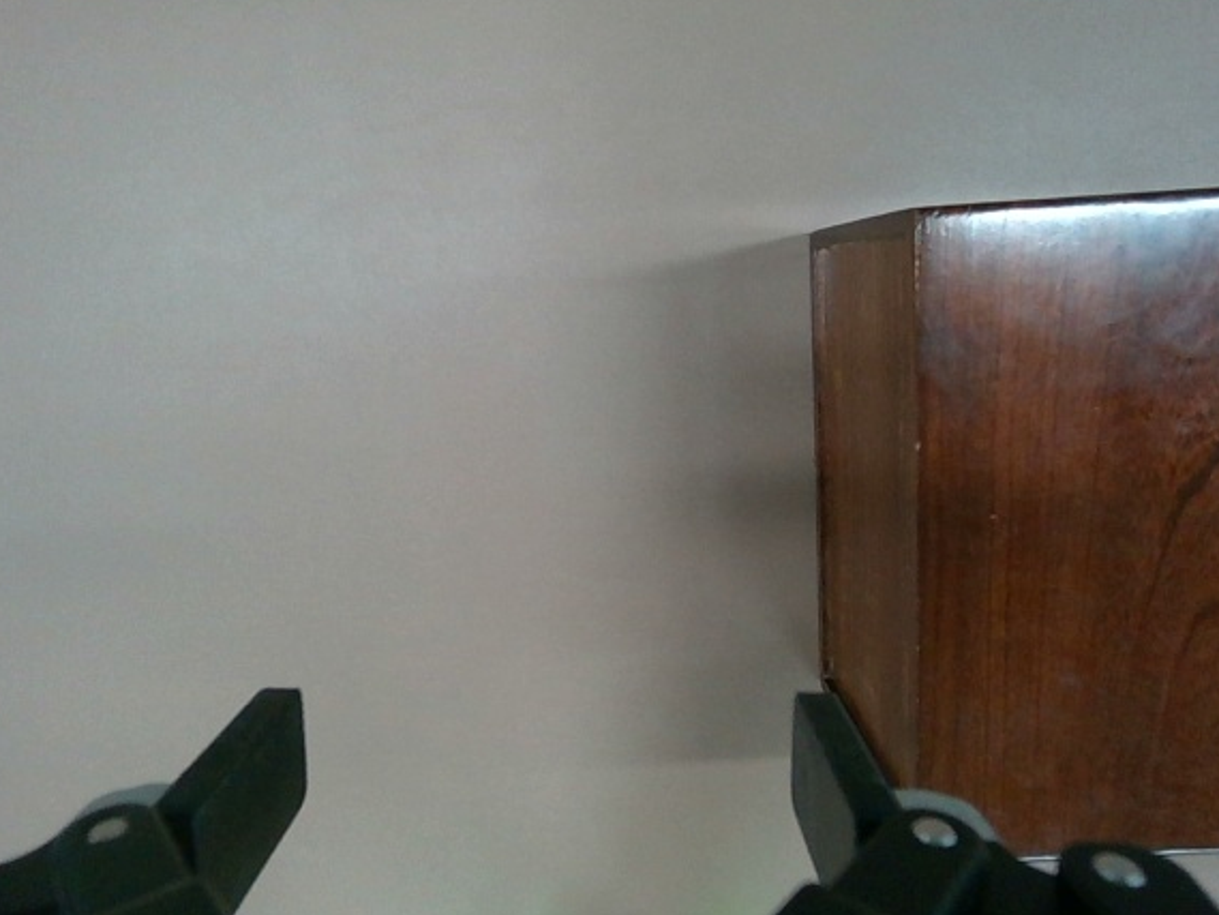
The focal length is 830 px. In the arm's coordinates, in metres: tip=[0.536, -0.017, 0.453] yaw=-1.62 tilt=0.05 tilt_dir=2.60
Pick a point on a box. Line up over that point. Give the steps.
Box: pixel (1065, 521)
Going straight down, the gripper lands at: (600, 427)
Offset right in the picture ≈ 0.235 m
Offset up in the picture ≈ -0.023 m
Picture right, in the arm's axes = (cos(yaw), sin(yaw)) = (cos(-1.62), sin(-1.62)) = (-0.049, -0.999)
Picture up, in the arm's axes = (-sin(yaw), cos(yaw)) = (0.999, -0.049)
Move = offset right × picture right + offset up × picture up = 0.235 × (-0.049, -0.999) + (-0.023) × (0.999, -0.049) = (-0.034, -0.234) m
Target = tip + move = (0.536, -0.017) + (-0.034, -0.234) = (0.502, -0.251) m
Distance to move = √((-0.034)² + (-0.234)²) = 0.236 m
Lined up before the move (within 0.02 m)? 0.236 ≥ 0.02, so no
